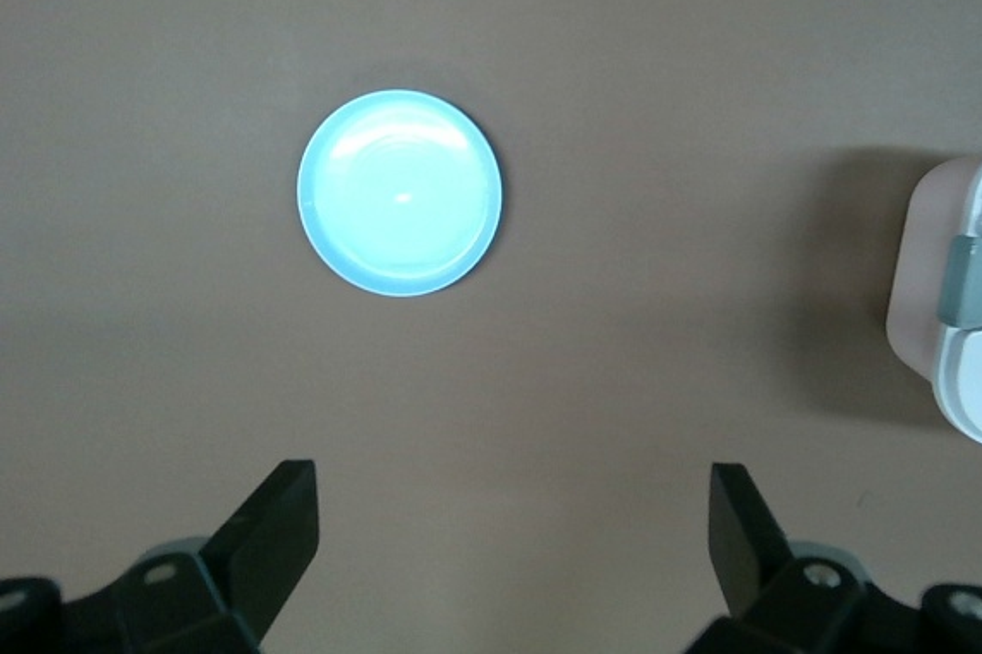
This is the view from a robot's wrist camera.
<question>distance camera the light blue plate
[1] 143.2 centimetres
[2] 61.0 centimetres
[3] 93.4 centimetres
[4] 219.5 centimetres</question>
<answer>2</answer>
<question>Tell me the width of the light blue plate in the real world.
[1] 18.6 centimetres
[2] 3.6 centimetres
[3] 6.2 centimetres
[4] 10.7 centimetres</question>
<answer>1</answer>
